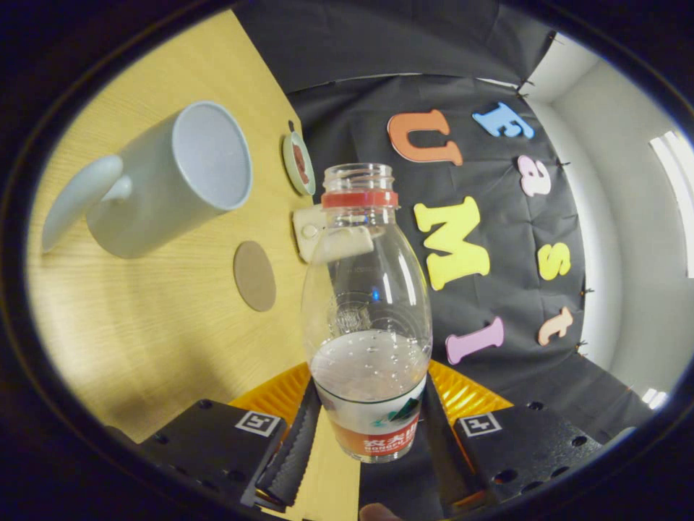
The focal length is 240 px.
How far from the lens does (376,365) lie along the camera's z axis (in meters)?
0.09

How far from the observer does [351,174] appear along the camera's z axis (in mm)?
90

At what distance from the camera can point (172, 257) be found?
0.568 feet

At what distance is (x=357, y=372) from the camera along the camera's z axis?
8.8cm

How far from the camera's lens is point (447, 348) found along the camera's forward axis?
33.06 inches

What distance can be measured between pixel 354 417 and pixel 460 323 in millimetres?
896

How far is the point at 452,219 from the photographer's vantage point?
0.84m

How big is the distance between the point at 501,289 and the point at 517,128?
1.02 metres

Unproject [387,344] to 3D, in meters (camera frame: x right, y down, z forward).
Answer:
(0.015, 0.038, 0.088)

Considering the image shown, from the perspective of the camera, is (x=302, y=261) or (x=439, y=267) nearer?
(x=302, y=261)

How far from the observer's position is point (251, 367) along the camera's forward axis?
0.761ft

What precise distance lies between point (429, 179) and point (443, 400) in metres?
0.91

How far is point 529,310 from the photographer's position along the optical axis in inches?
33.53

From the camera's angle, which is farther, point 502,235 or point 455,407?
point 502,235

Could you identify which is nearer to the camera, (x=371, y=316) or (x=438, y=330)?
(x=371, y=316)

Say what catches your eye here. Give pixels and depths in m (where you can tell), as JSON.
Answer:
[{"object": "clear plastic bottle", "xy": [365, 304]}, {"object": "small round dish", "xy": [299, 163]}, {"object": "pale cream block", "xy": [314, 230], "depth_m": 0.471}, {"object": "pale grey mug", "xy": [180, 184], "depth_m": 0.078}, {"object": "wooden table", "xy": [140, 333]}, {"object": "round brown coaster", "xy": [254, 276], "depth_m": 0.311}]

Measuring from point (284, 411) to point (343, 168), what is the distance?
121mm

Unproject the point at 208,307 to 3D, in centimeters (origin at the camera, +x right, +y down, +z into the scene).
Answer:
(-13.9, 5.2, 20.4)
